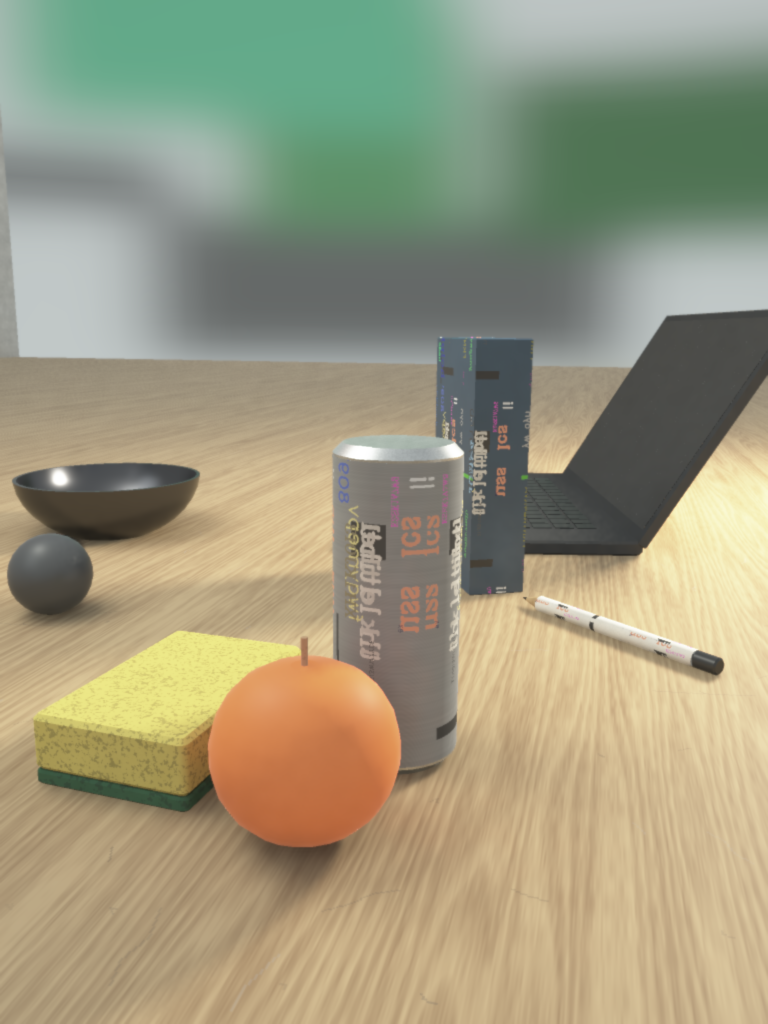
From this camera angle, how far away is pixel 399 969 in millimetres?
247

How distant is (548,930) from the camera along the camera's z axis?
264 millimetres

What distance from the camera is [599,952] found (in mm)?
254

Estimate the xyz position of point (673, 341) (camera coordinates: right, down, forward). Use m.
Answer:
(0.309, -0.182, 0.927)

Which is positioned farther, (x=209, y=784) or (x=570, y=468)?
(x=570, y=468)

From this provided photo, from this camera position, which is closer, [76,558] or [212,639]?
[212,639]

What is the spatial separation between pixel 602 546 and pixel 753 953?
0.47 meters

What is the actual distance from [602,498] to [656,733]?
48.3 cm

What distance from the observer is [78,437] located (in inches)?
57.34

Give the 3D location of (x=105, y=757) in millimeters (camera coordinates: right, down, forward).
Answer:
(-106, 94, 332)

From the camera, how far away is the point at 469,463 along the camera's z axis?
586mm

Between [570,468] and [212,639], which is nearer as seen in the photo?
[212,639]

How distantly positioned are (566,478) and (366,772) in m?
0.77

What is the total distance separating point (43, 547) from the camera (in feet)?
1.74

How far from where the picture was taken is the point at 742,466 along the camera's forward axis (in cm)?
119.7

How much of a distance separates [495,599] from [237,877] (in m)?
0.33

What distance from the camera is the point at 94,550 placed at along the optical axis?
2.337 ft
